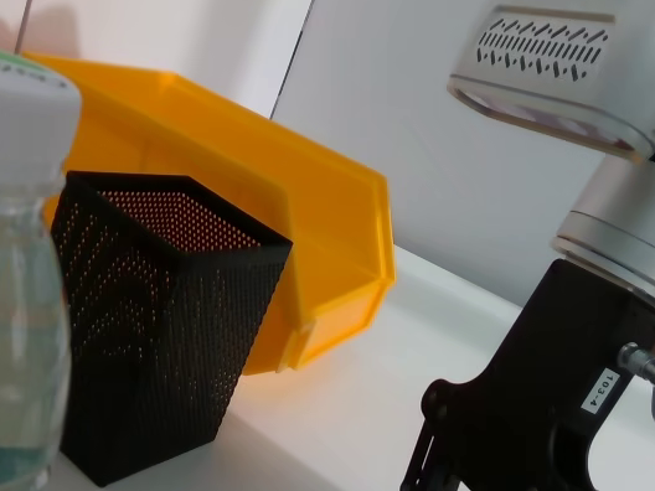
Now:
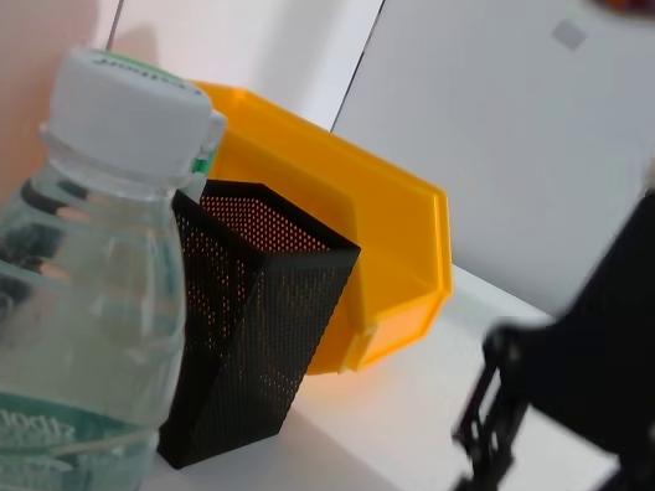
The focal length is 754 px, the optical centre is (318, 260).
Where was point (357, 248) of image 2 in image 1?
[289, 243]
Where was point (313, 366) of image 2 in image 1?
[248, 367]
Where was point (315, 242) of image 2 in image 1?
[245, 237]
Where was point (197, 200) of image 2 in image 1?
[116, 197]
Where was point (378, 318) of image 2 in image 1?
[317, 312]
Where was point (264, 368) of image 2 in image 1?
[194, 374]
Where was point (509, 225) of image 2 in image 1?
[454, 206]
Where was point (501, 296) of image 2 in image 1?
[450, 279]
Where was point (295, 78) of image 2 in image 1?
[231, 60]
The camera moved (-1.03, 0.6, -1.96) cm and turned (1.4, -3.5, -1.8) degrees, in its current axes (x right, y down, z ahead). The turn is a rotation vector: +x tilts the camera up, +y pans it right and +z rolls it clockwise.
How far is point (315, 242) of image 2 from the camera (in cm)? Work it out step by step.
Same point in image 1: (245, 237)
Lens distortion: small
With the camera's turn undone = (245, 237) rotated by (-1.4, 3.5, 1.8) degrees = (292, 254)
Parallax in x = 292 - 315 = -23 px
Pixels from centre = 292 - 318 = -26 px
Depth = (focal length * move right - pixels from centre * move ahead) / parallax = (754 * (-1.03) - (-26) * (-1.96)) / (-23) = (-776.62 - 50.96) / (-23) = -827.58 / (-23) = 36.0 cm
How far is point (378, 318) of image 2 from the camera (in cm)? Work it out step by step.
Same point in image 1: (317, 312)
Lens distortion: small
With the camera's turn undone = (317, 312) rotated by (-1.4, 3.5, 1.8) degrees = (361, 331)
Parallax in x = 361 - 378 = -17 px
Pixels from centre = 361 - 318 = 43 px
Depth = (focal length * move right - pixels from centre * move ahead) / parallax = (754 * (-1.03) - 43 * (-1.96)) / (-17) = (-776.62 - (-84.28)) / (-17) = -692.34 / (-17) = 40.7 cm
